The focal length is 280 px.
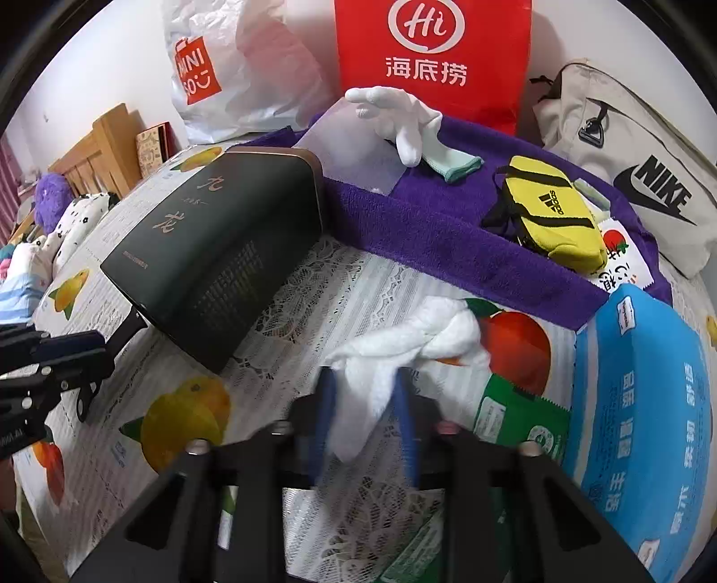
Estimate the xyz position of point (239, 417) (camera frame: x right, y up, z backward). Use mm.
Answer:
(-61, -54, -116)

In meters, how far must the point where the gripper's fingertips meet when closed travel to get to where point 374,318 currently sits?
0.035

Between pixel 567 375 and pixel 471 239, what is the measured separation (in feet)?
0.315

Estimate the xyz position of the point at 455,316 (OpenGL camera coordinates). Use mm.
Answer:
(44, -5, -127)

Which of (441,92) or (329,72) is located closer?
(441,92)

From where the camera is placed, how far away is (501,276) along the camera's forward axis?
13.8 cm

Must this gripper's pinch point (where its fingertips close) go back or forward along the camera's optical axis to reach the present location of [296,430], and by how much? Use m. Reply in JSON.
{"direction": "back", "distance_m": 0.050}

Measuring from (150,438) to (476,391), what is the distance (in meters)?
0.175

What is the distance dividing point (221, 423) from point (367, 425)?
7.2 centimetres

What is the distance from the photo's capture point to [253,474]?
0.056 metres

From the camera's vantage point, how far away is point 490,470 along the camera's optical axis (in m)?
0.058

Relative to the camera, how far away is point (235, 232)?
10.6 cm

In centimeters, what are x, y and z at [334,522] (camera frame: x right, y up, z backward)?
(-1.2, -9.1, -8.9)

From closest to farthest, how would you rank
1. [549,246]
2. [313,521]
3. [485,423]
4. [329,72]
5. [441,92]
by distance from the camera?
1. [313,521]
2. [485,423]
3. [549,246]
4. [441,92]
5. [329,72]

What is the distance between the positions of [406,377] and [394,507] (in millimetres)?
59

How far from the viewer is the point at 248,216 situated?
0.111 metres

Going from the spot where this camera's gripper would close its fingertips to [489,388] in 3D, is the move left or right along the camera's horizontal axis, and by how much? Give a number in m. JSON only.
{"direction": "right", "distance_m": 0.061}

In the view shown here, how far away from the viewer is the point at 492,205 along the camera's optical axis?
202 millimetres

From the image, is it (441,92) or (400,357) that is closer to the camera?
(400,357)

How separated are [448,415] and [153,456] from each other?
0.154m

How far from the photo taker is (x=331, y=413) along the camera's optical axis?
10.1 cm

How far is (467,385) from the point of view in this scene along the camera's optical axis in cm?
12.5

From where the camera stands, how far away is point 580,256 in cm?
12.5

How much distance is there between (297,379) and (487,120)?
323mm

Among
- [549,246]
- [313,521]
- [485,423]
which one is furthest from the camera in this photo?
[549,246]

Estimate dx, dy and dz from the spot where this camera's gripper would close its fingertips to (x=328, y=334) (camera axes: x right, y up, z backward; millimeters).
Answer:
(-20, 21, -13)
